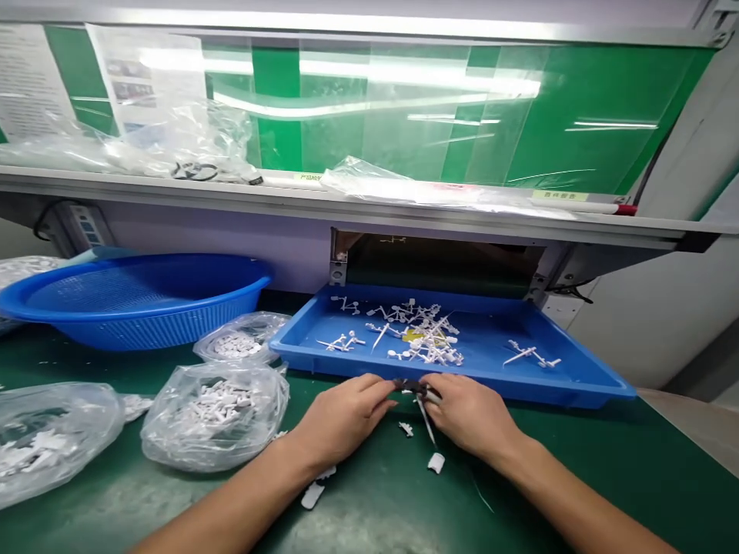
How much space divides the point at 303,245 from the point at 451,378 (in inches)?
21.15

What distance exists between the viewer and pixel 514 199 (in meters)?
0.47

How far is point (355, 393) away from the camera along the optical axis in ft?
0.92

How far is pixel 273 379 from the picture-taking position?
34.8 centimetres

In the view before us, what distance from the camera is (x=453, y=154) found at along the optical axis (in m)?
0.49

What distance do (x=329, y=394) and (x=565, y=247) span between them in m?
0.68

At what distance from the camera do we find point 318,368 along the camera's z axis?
41.4cm

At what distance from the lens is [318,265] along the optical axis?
0.69 m

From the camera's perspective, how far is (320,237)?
66.1 centimetres

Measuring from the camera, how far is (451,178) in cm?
51.4

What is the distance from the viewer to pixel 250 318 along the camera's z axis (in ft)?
1.70

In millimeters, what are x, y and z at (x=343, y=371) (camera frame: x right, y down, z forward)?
(-44, 216, 427)

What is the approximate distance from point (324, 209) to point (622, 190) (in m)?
0.61

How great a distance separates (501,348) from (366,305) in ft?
1.11

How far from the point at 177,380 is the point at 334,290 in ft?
1.45

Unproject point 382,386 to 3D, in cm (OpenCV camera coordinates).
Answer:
(1.6, 17.7, 30.0)

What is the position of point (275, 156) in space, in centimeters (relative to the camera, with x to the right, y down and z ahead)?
(-23.5, -40.1, 61.8)

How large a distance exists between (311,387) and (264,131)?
71.9 centimetres
